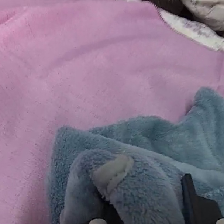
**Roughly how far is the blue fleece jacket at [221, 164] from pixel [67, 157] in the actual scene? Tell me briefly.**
roughly 12.6cm

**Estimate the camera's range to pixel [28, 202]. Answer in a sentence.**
That's 13.3cm.

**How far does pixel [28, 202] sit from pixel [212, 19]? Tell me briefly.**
About 44.2cm.

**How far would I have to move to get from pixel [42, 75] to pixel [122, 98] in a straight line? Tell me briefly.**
Somewhere around 7.8cm.

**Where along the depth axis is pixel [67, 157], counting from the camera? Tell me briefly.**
Estimated at 13.5cm.

